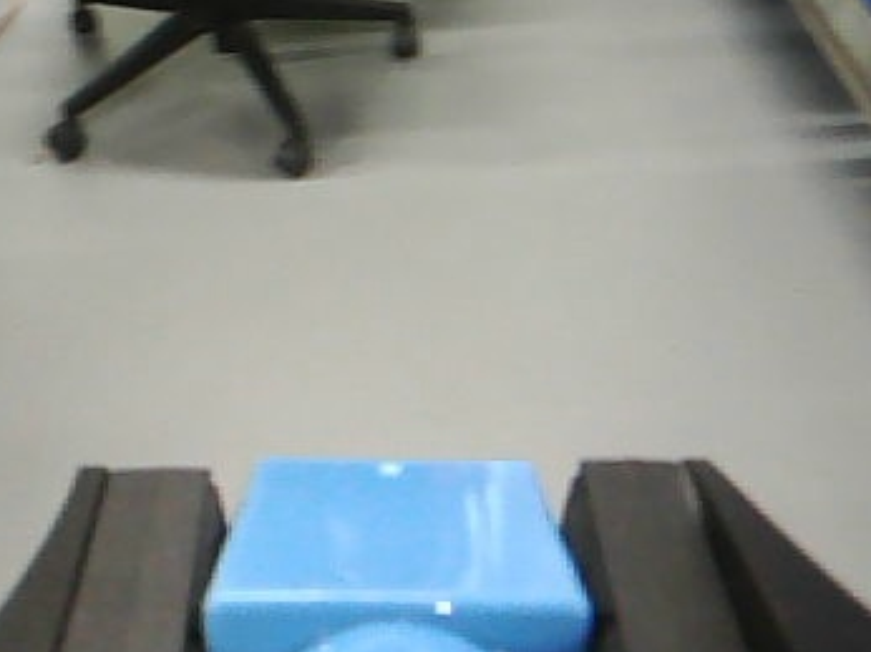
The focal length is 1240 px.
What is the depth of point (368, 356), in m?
1.634
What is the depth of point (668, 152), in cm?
194.0
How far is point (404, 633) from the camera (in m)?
0.096
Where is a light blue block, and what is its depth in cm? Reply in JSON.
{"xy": [391, 575], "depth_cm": 9.9}
